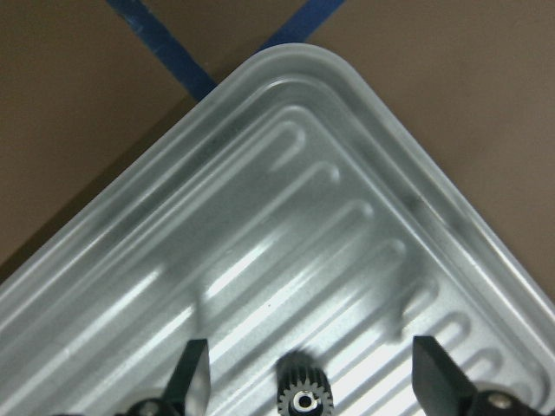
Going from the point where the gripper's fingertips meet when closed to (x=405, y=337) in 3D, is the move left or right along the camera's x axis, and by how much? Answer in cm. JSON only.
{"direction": "right", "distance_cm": 3.9}

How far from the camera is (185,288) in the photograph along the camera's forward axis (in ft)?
0.526

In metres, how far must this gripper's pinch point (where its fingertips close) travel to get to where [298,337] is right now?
0.007

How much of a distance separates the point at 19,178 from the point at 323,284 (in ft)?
0.416

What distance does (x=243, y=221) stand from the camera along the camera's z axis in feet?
0.519

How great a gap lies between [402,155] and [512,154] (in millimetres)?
45

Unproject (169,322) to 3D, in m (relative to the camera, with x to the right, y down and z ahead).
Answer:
(-0.044, 0.046, 0.162)

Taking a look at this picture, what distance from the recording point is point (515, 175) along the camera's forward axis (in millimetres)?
158

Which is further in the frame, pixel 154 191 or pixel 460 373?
pixel 154 191

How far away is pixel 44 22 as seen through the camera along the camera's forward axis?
0.153 m

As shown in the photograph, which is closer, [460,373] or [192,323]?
[460,373]

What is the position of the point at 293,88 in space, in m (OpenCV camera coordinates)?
(0.005, -0.045, 0.152)

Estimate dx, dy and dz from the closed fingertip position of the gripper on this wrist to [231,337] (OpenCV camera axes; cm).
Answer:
(-3.1, -0.5, 0.2)

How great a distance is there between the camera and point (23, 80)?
0.508 feet

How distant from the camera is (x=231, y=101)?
0.149m

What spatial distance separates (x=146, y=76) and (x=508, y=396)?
0.517ft

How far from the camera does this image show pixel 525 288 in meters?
0.155

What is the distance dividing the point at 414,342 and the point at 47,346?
0.144 m

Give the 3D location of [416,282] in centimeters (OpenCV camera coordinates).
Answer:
(5.5, 2.9, 16.0)

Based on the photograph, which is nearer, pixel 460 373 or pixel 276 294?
pixel 460 373

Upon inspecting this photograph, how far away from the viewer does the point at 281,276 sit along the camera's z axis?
0.160 metres

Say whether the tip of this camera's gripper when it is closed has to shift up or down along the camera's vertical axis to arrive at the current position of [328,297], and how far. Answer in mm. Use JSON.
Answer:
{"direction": "up", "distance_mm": 22}

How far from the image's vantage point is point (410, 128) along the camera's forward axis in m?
0.157

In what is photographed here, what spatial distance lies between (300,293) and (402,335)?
4.5 cm
